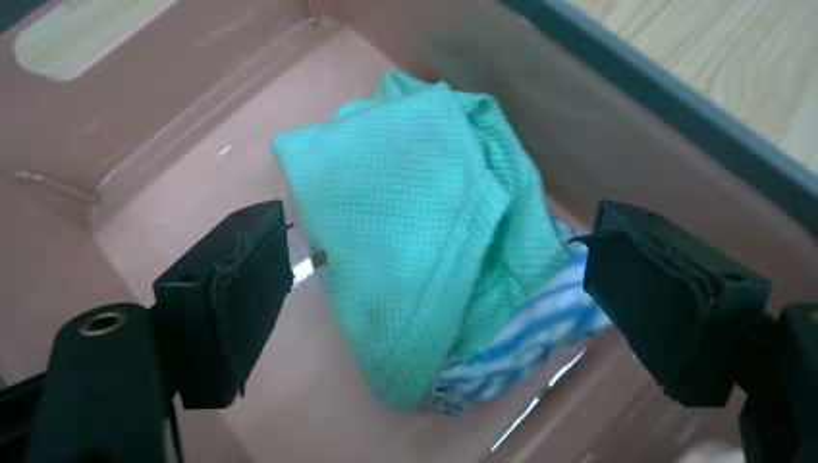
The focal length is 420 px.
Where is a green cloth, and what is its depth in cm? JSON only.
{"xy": [413, 178], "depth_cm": 15.2}
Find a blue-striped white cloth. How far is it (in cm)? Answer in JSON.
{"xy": [560, 317], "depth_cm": 13.7}
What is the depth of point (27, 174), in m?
0.18
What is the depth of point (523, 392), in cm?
17.4
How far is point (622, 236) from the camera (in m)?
0.09
